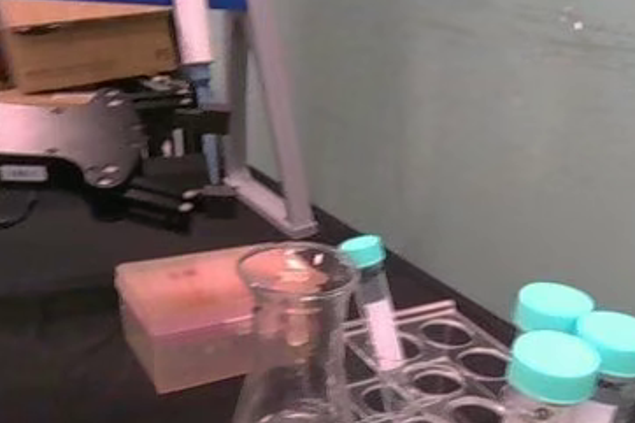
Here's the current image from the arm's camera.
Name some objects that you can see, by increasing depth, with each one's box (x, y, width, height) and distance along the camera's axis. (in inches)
tube with teal cap: [512, 281, 83, 52]; 12.0 in
tube with teal cap: [340, 235, 65, 139]; 13.9 in

